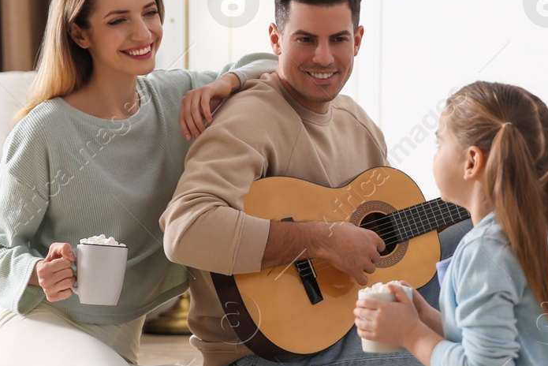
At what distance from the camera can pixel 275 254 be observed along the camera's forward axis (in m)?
1.83

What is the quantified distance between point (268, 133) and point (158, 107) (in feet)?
0.78

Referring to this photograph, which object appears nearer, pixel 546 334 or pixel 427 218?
pixel 546 334

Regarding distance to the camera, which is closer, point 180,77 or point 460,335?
point 460,335

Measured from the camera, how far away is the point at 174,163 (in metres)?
2.04

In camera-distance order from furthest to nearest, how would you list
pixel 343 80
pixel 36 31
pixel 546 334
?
pixel 36 31 > pixel 343 80 > pixel 546 334

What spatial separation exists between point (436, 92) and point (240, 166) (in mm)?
1594

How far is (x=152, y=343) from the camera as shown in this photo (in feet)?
11.3

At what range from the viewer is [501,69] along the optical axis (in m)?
3.08

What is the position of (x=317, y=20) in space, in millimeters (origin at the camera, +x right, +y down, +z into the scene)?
(78, -291, 1946)

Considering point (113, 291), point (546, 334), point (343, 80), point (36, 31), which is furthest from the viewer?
point (36, 31)

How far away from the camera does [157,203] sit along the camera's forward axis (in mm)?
1995

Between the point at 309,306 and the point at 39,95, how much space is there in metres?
0.61

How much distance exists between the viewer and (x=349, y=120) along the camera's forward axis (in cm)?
212

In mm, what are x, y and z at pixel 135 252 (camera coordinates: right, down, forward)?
(-244, 124, 1977)

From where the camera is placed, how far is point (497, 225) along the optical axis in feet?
4.33

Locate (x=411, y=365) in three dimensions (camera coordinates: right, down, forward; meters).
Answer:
(0.23, 0.31, 1.83)

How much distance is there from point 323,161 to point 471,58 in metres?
1.31

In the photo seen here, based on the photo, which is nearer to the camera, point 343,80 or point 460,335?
point 460,335

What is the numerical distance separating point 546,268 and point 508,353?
4.5 inches

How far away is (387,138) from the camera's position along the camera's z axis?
357 centimetres

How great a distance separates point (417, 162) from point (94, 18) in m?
1.66

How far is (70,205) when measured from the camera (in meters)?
1.91
